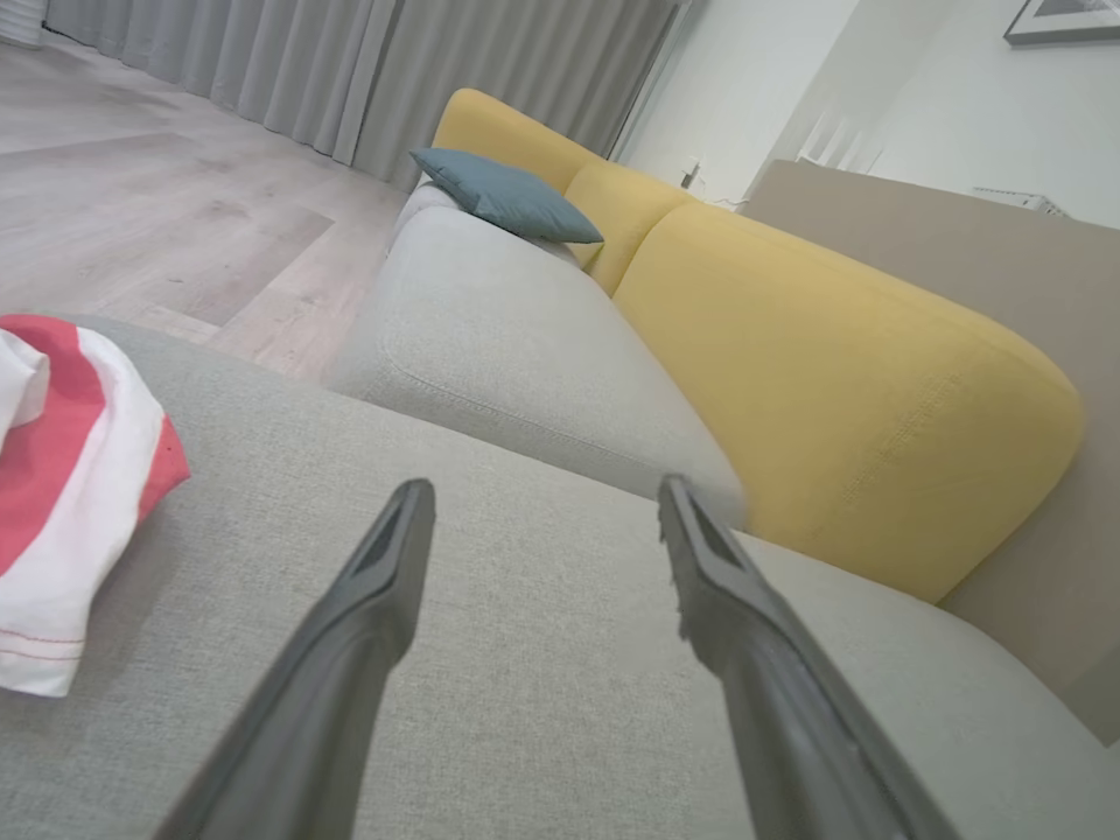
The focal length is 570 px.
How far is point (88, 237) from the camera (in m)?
1.229
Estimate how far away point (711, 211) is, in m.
1.420
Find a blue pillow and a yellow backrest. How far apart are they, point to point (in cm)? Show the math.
Blue pillow: at (498, 190), depth ~ 163.1 cm
Yellow backrest: at (893, 415), depth ~ 69.5 cm
Gap across the image ~ 89.2 cm
Depth gap = 163.1 - 69.5 = 93.6 cm
Total distance = sqrt(gap across the image**2 + depth gap**2) = sqrt(89.2**2 + 93.6**2) = 129.3 cm
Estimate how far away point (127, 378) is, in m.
0.256
